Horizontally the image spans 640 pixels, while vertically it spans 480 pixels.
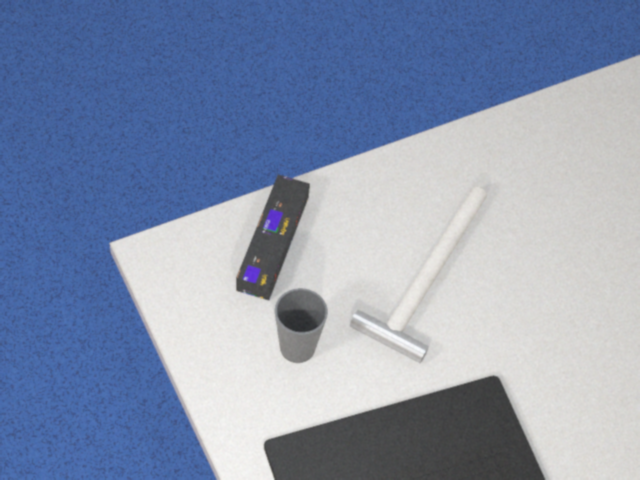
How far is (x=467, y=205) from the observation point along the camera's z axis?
1991mm

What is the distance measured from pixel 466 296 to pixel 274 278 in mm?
274

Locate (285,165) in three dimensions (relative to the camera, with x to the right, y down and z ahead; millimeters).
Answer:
(-80, -172, 3172)

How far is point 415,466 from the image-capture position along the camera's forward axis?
5.826 ft

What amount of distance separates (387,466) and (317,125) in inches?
61.98

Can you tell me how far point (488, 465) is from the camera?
1783 millimetres

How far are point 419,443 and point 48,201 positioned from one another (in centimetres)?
152.2

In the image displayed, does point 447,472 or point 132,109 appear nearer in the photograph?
point 447,472

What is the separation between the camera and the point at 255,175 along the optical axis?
3.15m

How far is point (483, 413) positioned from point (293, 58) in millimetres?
1691

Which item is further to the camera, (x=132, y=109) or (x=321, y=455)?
(x=132, y=109)

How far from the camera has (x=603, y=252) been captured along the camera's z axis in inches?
78.42

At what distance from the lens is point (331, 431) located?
1.80 metres

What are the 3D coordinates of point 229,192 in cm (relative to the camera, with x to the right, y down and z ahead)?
(-20.6, -10.8, 312.1)

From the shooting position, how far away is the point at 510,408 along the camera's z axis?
1831 millimetres

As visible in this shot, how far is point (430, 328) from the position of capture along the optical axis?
190.5cm

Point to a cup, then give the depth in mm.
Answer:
(300, 318), 1858 mm

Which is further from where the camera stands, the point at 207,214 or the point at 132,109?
the point at 132,109
